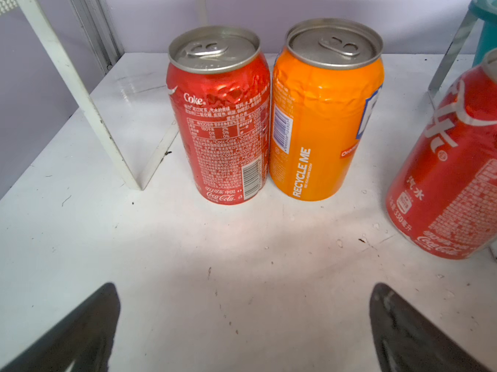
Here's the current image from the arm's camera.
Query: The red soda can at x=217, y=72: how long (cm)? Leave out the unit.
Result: 11.7
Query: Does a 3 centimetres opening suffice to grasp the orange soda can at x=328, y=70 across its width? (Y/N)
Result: N.
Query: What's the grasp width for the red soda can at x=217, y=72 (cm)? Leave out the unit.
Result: 5.8
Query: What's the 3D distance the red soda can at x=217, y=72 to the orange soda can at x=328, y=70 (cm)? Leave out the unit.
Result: 5.7
